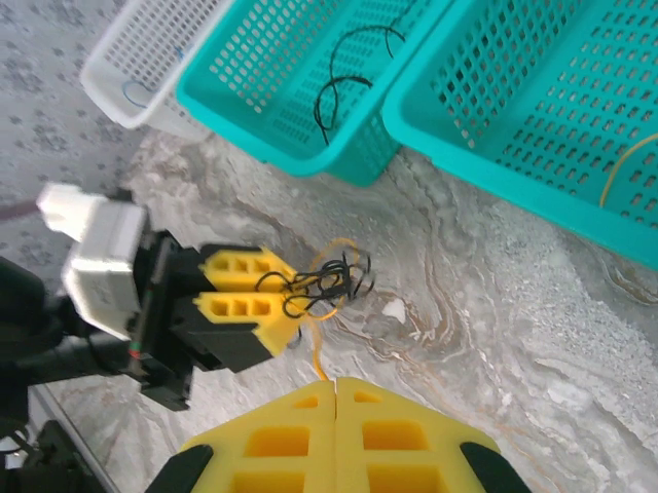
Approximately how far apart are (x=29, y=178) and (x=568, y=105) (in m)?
0.696

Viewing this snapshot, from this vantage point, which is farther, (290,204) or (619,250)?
(290,204)

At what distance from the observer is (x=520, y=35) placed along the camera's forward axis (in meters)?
0.314

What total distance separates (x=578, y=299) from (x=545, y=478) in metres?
0.117

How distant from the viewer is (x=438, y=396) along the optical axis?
0.966 ft

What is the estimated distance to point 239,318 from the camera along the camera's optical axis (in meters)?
0.223

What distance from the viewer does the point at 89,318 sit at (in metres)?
0.197

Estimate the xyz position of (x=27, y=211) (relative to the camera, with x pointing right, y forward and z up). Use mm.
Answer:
(-460, 603, 54)

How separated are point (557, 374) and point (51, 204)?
310 millimetres

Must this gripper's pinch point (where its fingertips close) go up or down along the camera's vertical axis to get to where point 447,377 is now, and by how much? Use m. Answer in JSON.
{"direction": "down", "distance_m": 0.061}

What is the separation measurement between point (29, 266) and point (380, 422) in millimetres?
735

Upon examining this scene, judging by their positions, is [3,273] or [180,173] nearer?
[3,273]

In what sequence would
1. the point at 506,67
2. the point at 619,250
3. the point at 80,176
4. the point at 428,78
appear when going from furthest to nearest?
the point at 80,176, the point at 506,67, the point at 428,78, the point at 619,250

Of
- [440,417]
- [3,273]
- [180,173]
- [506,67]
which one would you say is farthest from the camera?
[180,173]

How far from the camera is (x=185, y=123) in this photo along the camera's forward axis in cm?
49.8

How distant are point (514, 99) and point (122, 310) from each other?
329 millimetres

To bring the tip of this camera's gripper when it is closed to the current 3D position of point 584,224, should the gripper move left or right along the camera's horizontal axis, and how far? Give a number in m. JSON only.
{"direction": "right", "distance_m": 0.120}

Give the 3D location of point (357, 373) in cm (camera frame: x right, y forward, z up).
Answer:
(2.2, 33.2, -10.5)

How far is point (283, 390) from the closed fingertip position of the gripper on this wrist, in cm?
28.6

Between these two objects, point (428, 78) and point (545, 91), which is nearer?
point (428, 78)

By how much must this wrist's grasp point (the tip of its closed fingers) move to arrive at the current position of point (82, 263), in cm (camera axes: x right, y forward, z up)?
(-10.7, 7.7, 2.8)

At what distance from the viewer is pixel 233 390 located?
387 mm

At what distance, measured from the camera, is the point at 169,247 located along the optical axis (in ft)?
0.842

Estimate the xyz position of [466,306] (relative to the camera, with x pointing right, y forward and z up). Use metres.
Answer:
(0.104, 0.307, -0.046)

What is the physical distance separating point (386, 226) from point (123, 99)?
0.446 m

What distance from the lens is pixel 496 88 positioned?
32.3 centimetres

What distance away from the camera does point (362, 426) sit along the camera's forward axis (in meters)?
0.069
